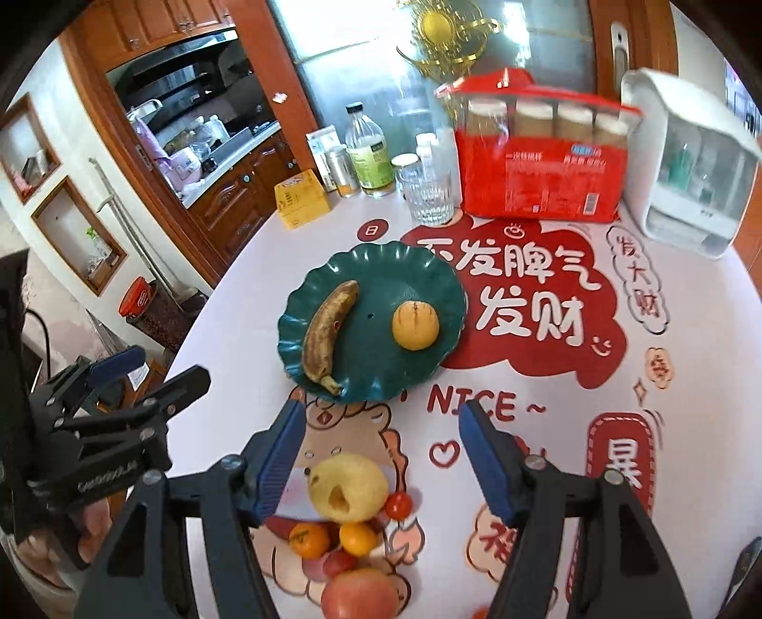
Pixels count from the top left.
- Claim one says the round yellow melon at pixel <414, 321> is the smaller object; claim two says the green plate at pixel <371, 368> is the smaller object. Which is right, claim two or claim one?
- claim one
- Which of the apple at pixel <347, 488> or the green plate at pixel <371, 368> would a compact lightbox more easily hold for photographing?
- the apple
